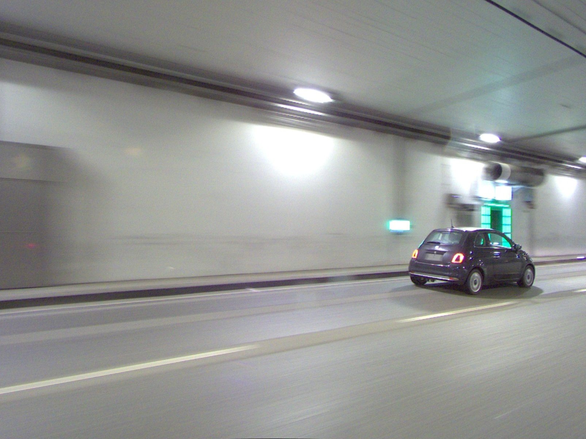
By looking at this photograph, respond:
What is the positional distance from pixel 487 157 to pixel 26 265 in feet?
54.9

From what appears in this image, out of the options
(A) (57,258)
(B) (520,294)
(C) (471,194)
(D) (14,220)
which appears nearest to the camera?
(D) (14,220)

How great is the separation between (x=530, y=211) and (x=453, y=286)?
42.4 feet

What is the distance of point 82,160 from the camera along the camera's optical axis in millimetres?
7514

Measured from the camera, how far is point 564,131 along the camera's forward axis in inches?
577

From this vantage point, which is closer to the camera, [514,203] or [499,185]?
[499,185]

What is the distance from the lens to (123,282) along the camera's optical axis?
24.6 ft

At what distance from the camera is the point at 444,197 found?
1426 cm

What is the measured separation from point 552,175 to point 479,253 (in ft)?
47.5

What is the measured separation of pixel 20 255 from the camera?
6737 millimetres

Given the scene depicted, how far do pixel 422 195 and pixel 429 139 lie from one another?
2.08 m

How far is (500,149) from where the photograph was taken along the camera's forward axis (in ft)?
51.5

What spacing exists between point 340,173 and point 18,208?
27.4ft

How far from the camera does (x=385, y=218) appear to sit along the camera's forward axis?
12505mm

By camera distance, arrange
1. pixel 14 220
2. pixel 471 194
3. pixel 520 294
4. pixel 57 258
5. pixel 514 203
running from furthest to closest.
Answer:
pixel 514 203 > pixel 471 194 > pixel 520 294 > pixel 57 258 > pixel 14 220

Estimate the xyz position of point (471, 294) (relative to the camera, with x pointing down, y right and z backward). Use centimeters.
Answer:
(154, 379, -785)

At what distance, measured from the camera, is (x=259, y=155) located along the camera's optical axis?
9.85 m

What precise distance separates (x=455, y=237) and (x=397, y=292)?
1843 mm

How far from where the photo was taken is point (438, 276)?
25.2 feet

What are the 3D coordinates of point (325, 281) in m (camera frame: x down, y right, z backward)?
(1.50, 0.82, -9.17)

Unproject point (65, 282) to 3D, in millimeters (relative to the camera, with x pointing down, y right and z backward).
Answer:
(1238, -4672, -7208)

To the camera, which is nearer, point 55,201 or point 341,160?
point 55,201
